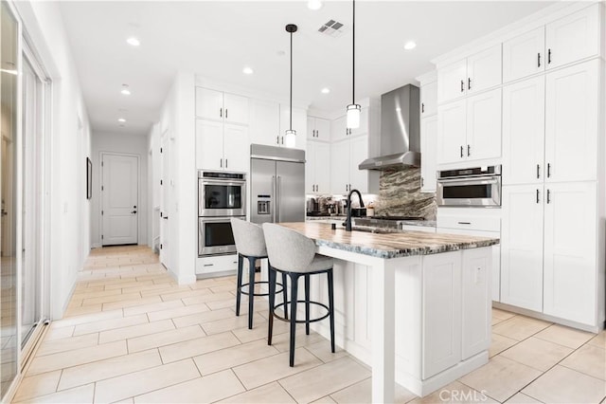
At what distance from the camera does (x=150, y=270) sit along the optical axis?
16.4 ft

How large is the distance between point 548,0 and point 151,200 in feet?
25.9

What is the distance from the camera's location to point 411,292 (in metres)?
1.75

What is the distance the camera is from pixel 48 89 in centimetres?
290

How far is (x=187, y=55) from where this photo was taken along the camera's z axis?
3.74 m

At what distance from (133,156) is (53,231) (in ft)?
19.1

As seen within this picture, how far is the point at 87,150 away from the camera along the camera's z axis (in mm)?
6055

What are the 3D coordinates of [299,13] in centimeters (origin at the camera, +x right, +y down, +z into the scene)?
(-3, -169, 290)

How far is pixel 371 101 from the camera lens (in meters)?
5.27

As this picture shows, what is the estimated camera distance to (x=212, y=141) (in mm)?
4457

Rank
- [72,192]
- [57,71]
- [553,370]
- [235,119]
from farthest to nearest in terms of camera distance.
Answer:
[235,119], [72,192], [57,71], [553,370]

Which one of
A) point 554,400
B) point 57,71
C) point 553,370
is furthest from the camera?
point 57,71

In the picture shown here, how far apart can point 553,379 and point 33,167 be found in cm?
392

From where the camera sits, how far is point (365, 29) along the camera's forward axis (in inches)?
125

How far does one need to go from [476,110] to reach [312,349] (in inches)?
114

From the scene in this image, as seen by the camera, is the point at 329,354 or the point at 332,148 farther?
the point at 332,148

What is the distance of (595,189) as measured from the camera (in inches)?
102

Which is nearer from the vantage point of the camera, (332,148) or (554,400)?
(554,400)

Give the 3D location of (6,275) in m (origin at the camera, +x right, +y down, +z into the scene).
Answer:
(-1.64, 0.41, 1.78)

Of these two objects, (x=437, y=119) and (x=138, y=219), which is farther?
(x=138, y=219)

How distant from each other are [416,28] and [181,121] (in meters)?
2.95

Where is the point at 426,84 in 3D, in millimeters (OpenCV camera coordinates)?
(1620, -1533, 4223)

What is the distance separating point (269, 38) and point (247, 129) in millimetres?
1645
